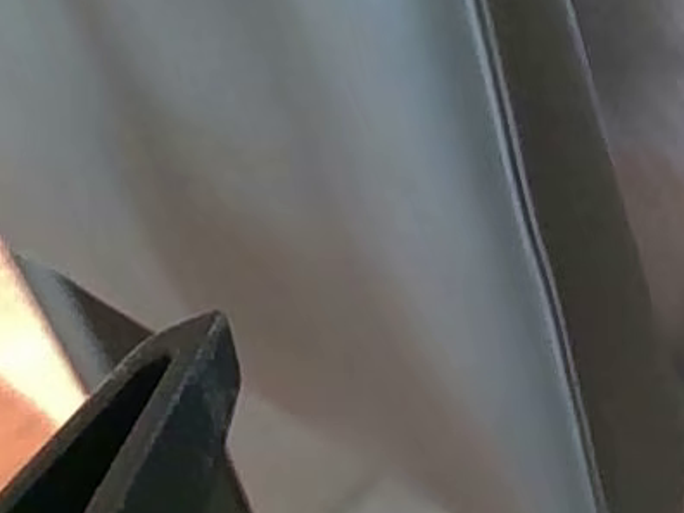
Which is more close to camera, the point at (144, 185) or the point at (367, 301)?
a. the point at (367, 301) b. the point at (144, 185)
a. the point at (367, 301)

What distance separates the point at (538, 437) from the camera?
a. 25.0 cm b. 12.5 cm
a. 25.0 cm

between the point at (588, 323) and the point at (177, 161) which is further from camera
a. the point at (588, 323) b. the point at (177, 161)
b. the point at (177, 161)

